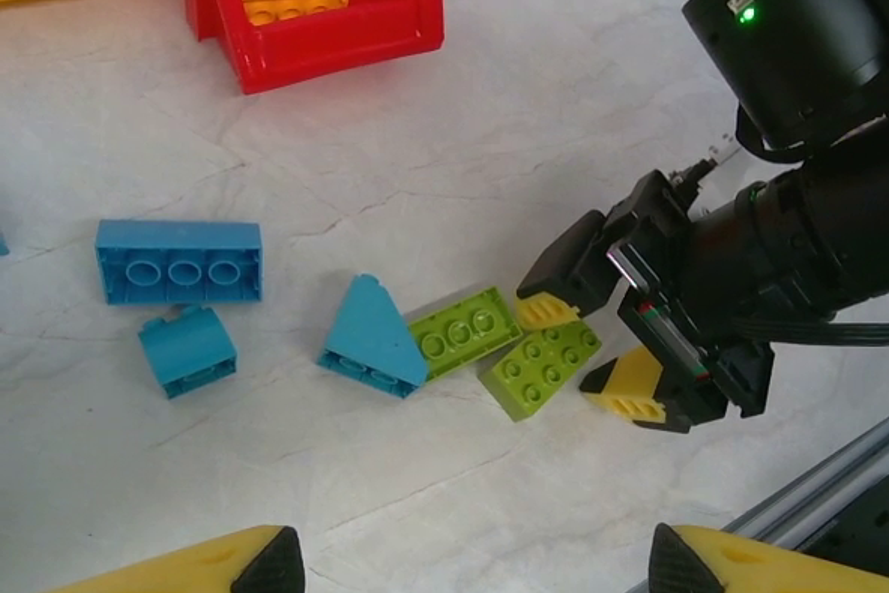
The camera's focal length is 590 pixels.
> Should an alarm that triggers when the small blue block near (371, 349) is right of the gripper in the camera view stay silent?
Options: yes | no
yes
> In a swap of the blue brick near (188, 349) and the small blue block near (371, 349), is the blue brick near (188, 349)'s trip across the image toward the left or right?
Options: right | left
right
